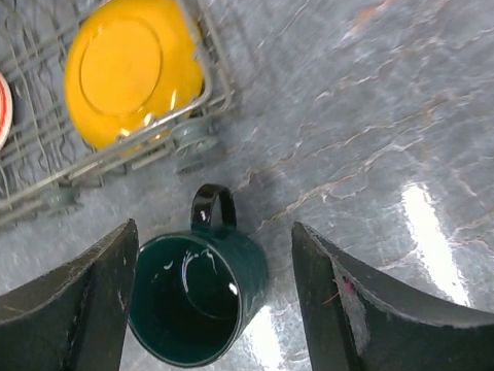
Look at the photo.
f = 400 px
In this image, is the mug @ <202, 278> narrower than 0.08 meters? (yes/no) No
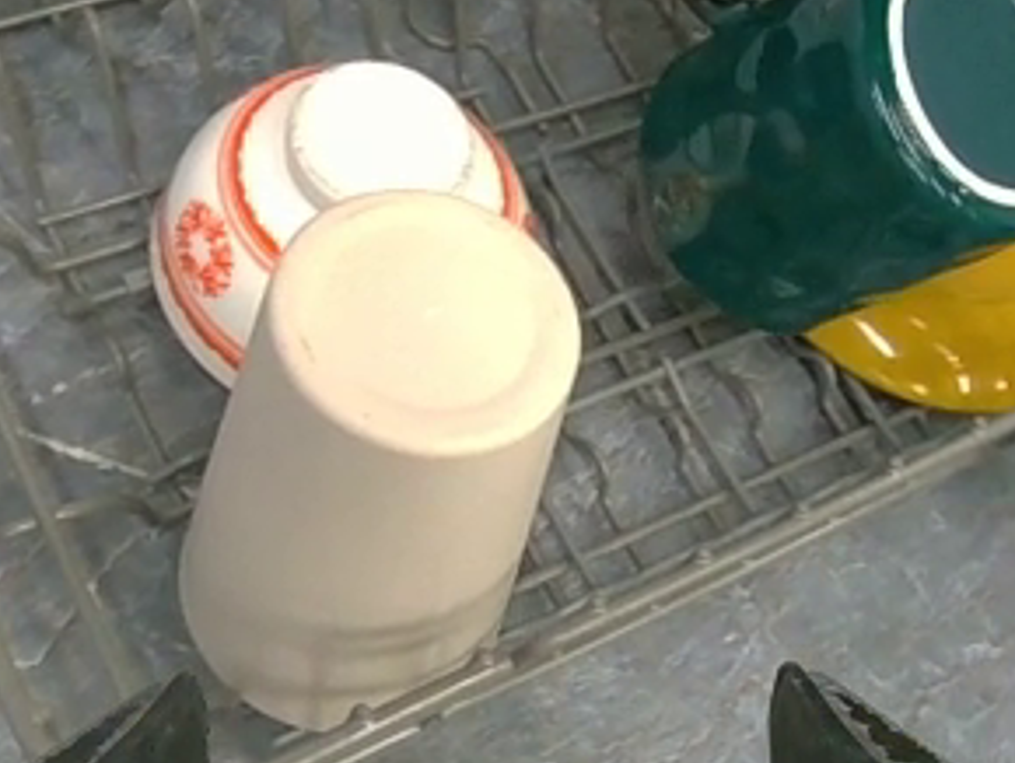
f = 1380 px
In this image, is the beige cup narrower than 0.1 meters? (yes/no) Yes
